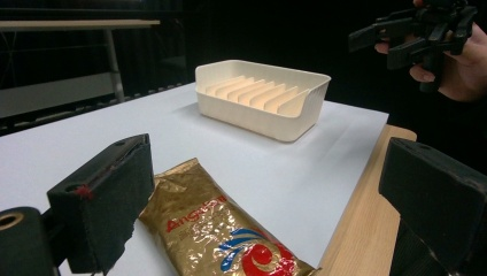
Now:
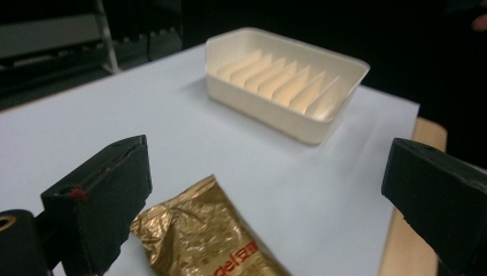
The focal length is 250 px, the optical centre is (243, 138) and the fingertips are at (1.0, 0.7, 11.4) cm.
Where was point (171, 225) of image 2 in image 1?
[157, 188]
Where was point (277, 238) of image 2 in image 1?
[248, 203]
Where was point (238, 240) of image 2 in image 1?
[210, 195]
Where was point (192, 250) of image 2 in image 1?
[172, 202]
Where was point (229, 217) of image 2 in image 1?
[204, 181]
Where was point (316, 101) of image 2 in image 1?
[286, 103]
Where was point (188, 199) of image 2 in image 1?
[174, 173]
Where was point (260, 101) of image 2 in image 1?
[239, 108]
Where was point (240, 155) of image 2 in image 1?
[223, 151]
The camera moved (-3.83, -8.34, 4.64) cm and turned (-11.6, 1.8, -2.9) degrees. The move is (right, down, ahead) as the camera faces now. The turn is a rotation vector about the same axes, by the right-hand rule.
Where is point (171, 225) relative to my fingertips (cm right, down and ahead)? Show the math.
Match in image 1: (157, 188)
Lens distortion: small
Without the rotation = (157, 188) rotated by (11.6, -1.8, 2.9) degrees = (149, 132)
Shift in y = 132 − 225 = -93 px
Pixels from centre = 132 − 138 = -6 px
Depth = (focal length × move down − pixels from centre × move ahead) ÷ shift = (250 × (-8.34) − (-6) × 4.64) ÷ (-93) = (-2085 − (-27.84)) ÷ (-93) = -2057.16 ÷ (-93) = 22.1 cm
Right of the camera = (x − centre x) × depth ÷ focal length = (171 − 243) × 22.1 ÷ 250 = -6.4 cm
Down from the camera = (y − centre y) × depth ÷ focal length = (225 − 138) × 22.1 ÷ 250 = 7.7 cm
Offset = (right, down, depth) − fingertips = (-6.4, 7.7, 22.1) − (1.0, 0.7, 11.4) = (-7.4, 7.0, 10.7) cm
Between the fingers? no
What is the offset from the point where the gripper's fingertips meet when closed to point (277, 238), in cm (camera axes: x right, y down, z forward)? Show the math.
Match in image 1: (248, 203)
Lens distortion: small
Without the rotation = (248, 203) rotated by (11.6, -1.8, 2.9) degrees = (238, 151)
Shift in y = 151 − 238 = -87 px
Pixels from centre = 151 − 138 = 13 px
Depth = (focal length × move down − pixels from centre × move ahead) ÷ shift = (250 × (-8.34) − 13 × 4.64) ÷ (-87) = (-2085 − 60.32) ÷ (-87) = -2145.32 ÷ (-87) = 24.7 cm
Right of the camera = (x − centre x) × depth ÷ focal length = (277 − 243) × 24.7 ÷ 250 = 3.4 cm
Down from the camera = (y − centre y) × depth ÷ focal length = (238 − 138) × 24.7 ÷ 250 = 9.9 cm
Offset = (right, down, depth) − fingertips = (3.4, 9.9, 24.7) − (1.0, 0.7, 11.4) = (2.4, 9.2, 13.3) cm
Between the fingers? no
